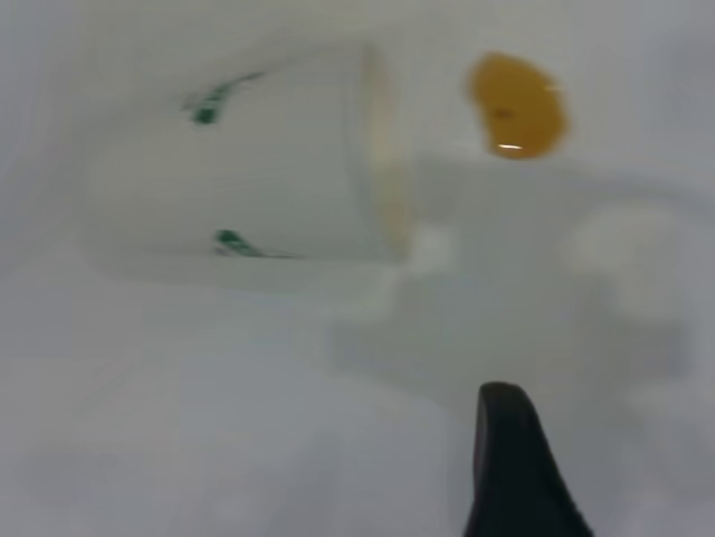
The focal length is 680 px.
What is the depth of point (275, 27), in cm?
33.1
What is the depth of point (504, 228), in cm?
32.7
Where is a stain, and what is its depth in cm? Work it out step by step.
Location: (516, 102)
Opposite edges: (499, 52), (538, 157)
Size in the image = √((538 − 499)² + (157 − 52)²) = 112 px
Physical size ≈ 5.2 cm
Distance from the camera = focal length × physical size / size in the image = 680 × 5.2 / 112 = 31.6 cm
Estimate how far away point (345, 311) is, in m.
0.336
